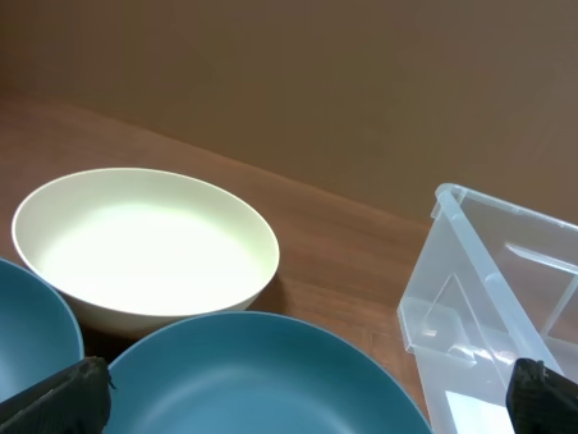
gripper tip distance to the blue bowl near 260,383:
211 millimeters.
